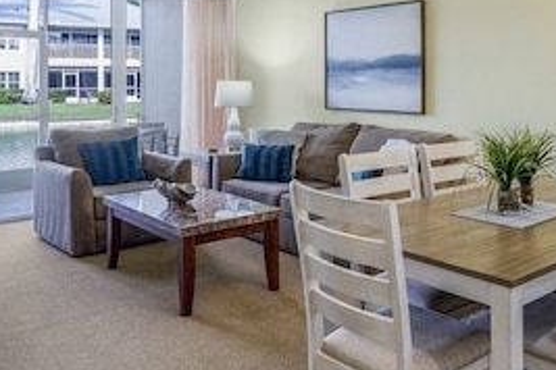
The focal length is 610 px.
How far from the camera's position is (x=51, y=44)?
594 cm

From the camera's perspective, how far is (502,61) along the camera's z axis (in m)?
3.84

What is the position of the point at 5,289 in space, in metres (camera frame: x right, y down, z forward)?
(-1.56, 0.58, 4.07)

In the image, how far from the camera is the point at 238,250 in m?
4.66

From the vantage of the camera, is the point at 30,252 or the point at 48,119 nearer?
the point at 30,252

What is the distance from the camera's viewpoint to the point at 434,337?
1.89 meters

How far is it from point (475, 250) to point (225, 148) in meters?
4.23

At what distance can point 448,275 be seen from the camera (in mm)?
1756

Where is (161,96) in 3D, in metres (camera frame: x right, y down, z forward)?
(-1.18, -0.95, 6.57)

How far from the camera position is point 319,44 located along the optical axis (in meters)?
5.45

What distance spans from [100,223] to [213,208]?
109 cm

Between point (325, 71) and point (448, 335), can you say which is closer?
point (448, 335)

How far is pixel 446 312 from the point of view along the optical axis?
2.30 m

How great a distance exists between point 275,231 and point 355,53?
1949 millimetres

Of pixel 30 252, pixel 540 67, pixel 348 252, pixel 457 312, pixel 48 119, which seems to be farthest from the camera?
pixel 48 119

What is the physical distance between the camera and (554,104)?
355cm

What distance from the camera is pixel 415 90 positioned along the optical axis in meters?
4.52

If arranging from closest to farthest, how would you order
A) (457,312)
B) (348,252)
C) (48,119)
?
(348,252) < (457,312) < (48,119)

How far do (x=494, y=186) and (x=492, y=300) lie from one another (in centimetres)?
80

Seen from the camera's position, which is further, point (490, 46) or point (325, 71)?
point (325, 71)

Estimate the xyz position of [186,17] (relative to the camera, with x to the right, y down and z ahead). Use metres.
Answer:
(-0.91, -1.73, 6.27)

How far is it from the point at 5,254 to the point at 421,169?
3269 mm

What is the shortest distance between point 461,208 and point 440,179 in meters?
0.51
